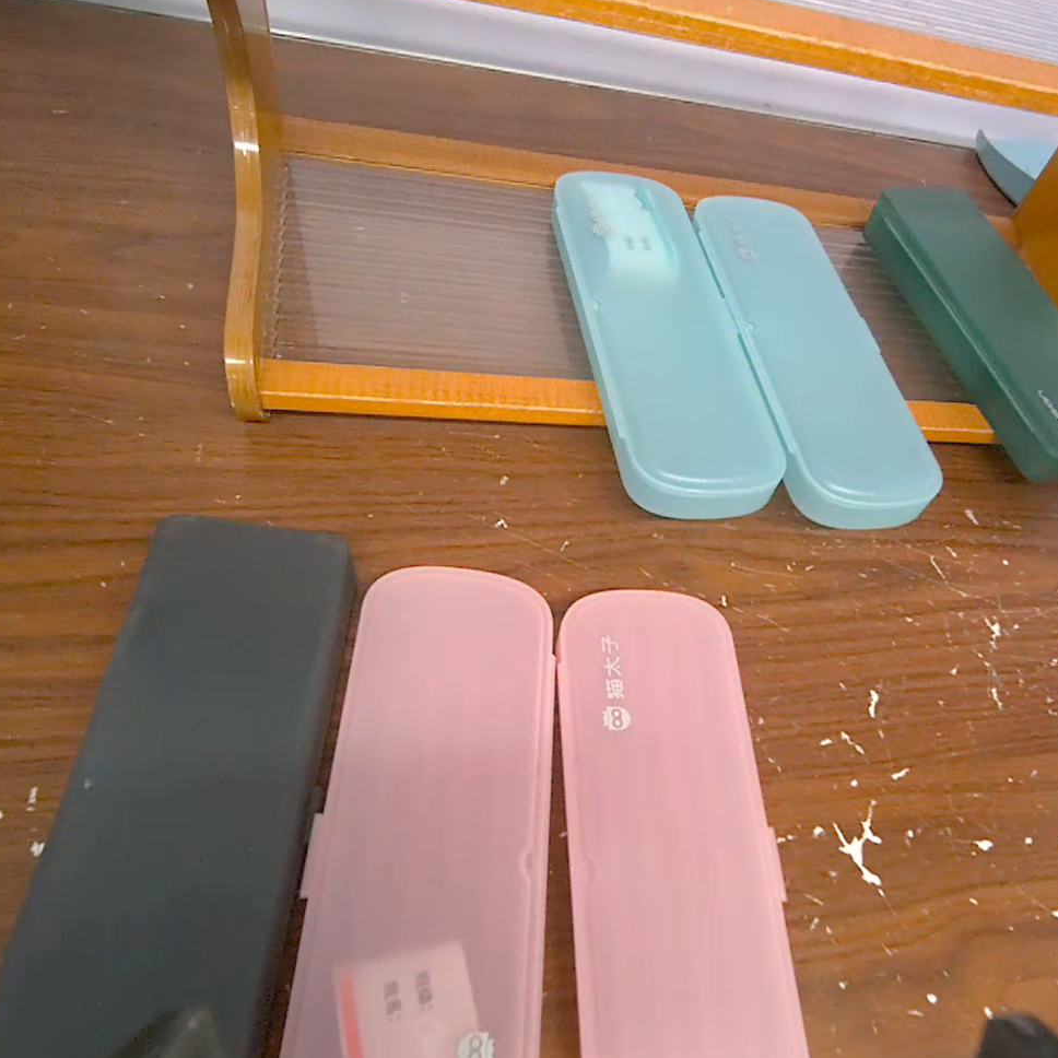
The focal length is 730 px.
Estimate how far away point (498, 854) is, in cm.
24.5
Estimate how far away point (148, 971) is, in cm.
20.2
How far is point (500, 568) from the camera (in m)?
0.318
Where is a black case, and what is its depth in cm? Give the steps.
Location: (206, 809)
Endpoints: (51, 834), (289, 918)
Apparent span = √((289 - 51)² + (918 - 834)²) = 252 px
Actual span ≈ 7.3 cm
Distance = focal length · actual span / apparent span = 730 · 7.3 / 252 = 21.1 cm
